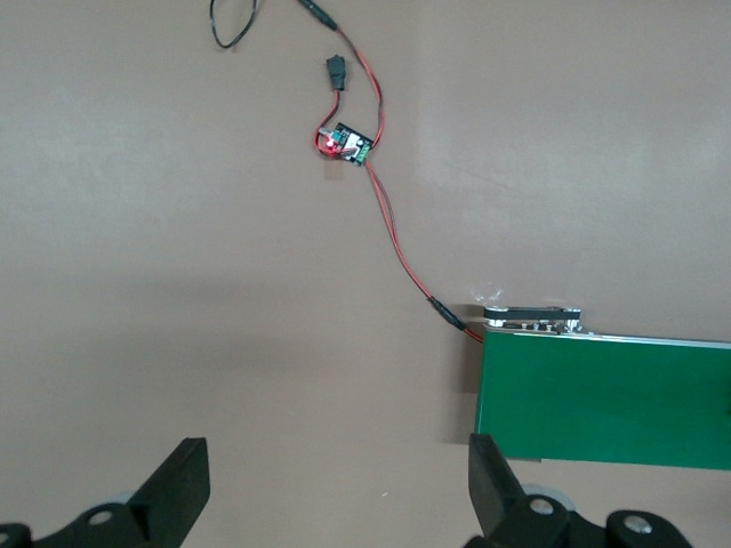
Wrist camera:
Input: Teleop check — nudging the hand 200 mm forward, would it still be short of the small circuit board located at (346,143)?
1. No
2. Yes
Output: 2
Input: What vertical jog, in the tool frame, puts the fingertips in line with the small circuit board?
1. 194 mm up
2. 194 mm down
Output: 1
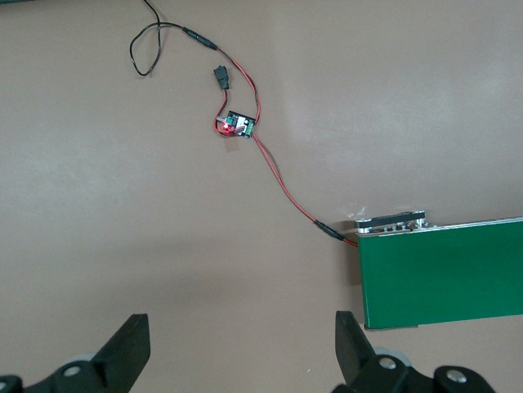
Input: Teleop check — nudging the hand 200 mm forward, would it still be short of the small circuit board located at (240,123)?
1. Yes
2. No
Output: 1
Input: What vertical jog, in the tool frame, puts the fingertips in line with the small circuit board located at (240,123)?
1. 161 mm up
2. 161 mm down
Output: 1
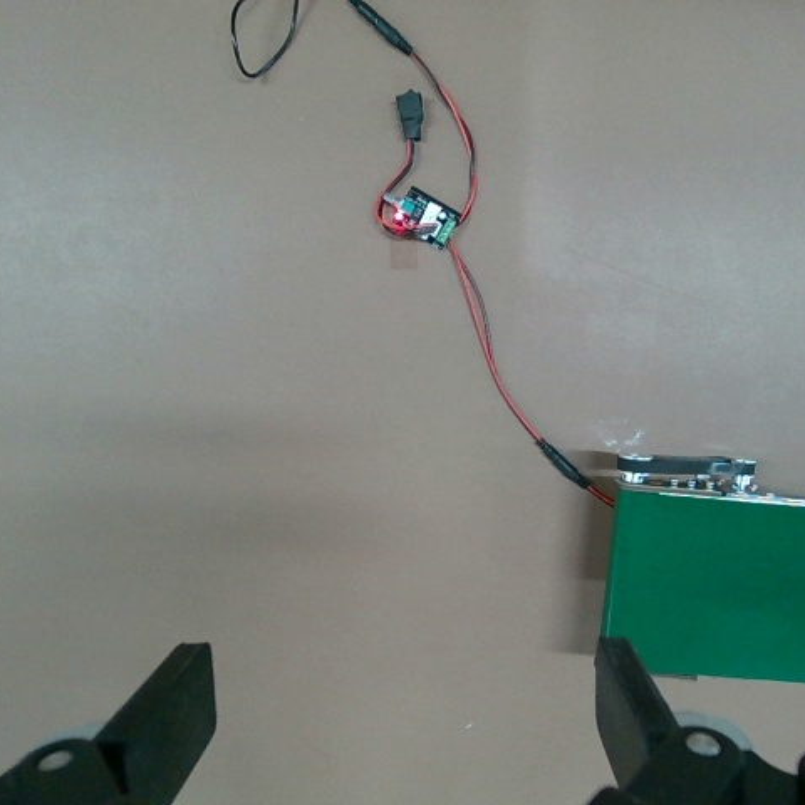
Input: Teleop check — nudging the hand 200 mm forward, would it still be short of the small circuit board located at (431,218)?
1. Yes
2. No
Output: 1
Input: What vertical jog, in the tool frame, puts the fingertips in line with the small circuit board located at (431,218)?
1. 189 mm down
2. 189 mm up
Output: 2
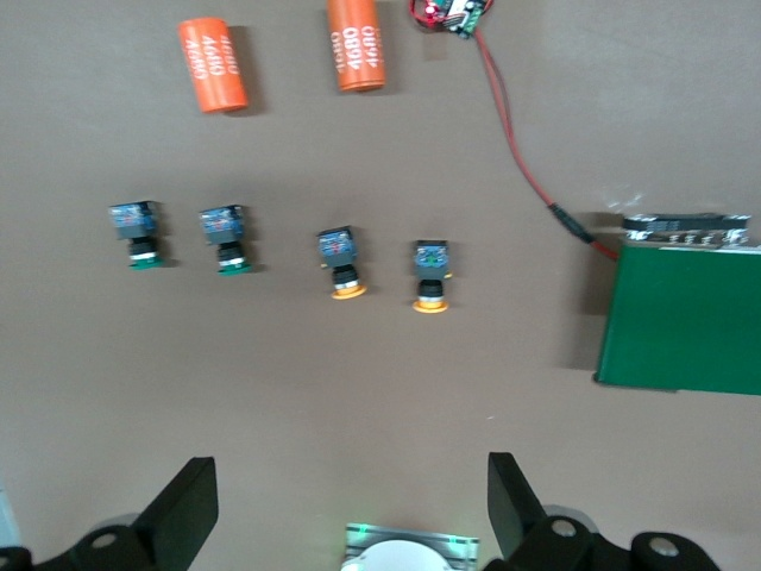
Input: Teleop check — nudging the hand 620 mm forward, would it still be short of the orange cylinder located at (205,36)?
1. Yes
2. No
Output: 2
Input: What vertical jog, in the tool frame, puts the fingertips in line with the orange cylinder located at (205,36)?
1. 281 mm up
2. 281 mm down
Output: 1
